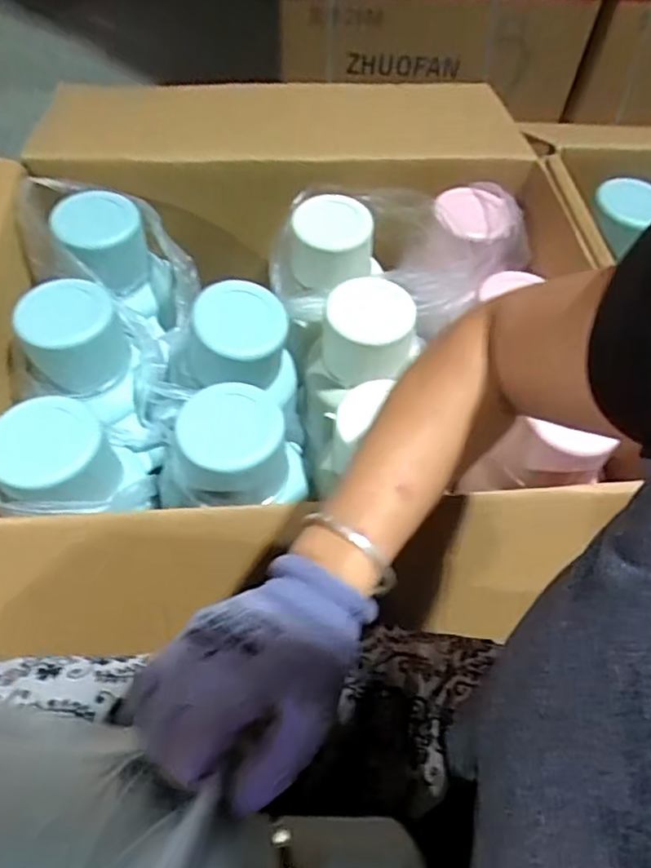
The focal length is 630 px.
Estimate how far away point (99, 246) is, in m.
0.73
